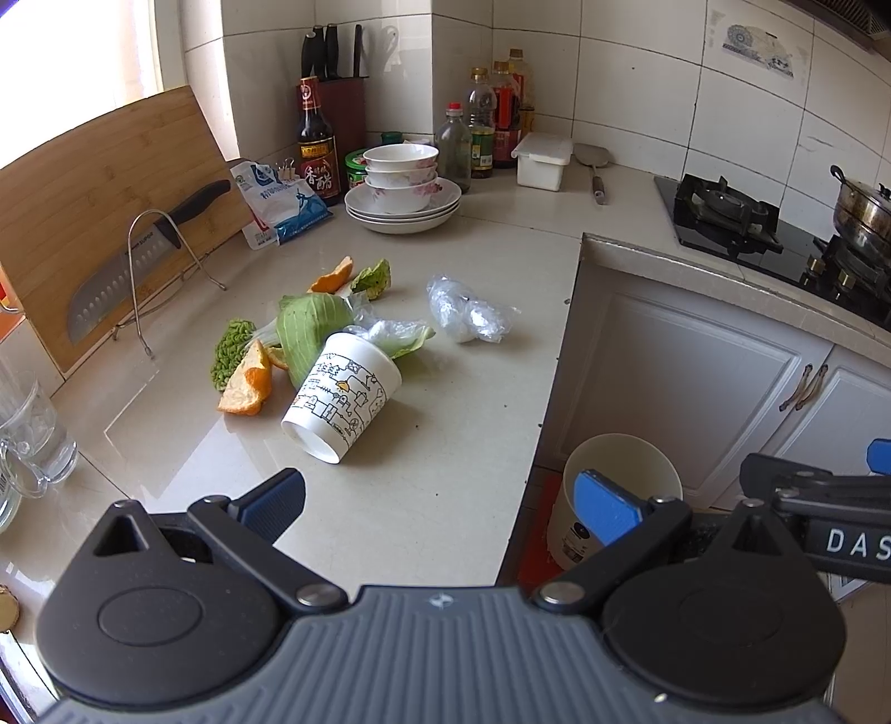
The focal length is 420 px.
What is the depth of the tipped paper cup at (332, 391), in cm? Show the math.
True span: about 5.9 cm
Endpoints: (309, 373), (370, 422)
Apparent span = sqrt((370 - 309)^2 + (422 - 373)^2) = 78 px
Depth = focal length * true span / apparent span = 420 * 5.9 / 78 = 31.8 cm
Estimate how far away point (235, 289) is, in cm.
50.2
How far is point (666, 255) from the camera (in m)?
0.59
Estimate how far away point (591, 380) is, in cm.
88.5
